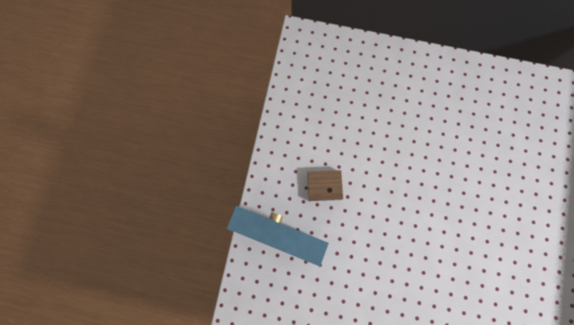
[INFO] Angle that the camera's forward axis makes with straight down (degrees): 11°
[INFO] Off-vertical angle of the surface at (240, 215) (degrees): 90°
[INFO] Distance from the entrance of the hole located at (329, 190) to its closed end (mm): 10 millimetres
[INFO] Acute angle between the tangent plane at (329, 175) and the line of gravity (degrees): 90°
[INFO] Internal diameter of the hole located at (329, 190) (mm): 12 millimetres
